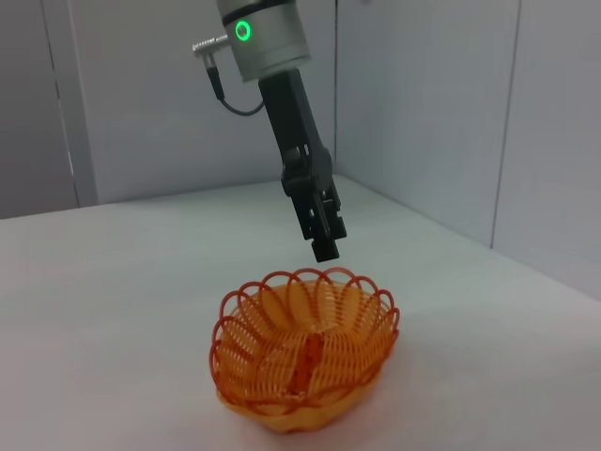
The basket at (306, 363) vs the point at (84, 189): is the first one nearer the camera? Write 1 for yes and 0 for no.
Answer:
1
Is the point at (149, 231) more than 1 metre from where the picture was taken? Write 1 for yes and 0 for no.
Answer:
0
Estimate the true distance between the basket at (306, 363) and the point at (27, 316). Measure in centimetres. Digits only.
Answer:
28.5
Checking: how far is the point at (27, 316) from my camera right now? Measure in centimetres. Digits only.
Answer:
53.6
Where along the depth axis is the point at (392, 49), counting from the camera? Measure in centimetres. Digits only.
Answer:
78.7
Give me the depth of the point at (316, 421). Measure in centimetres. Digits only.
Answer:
36.0
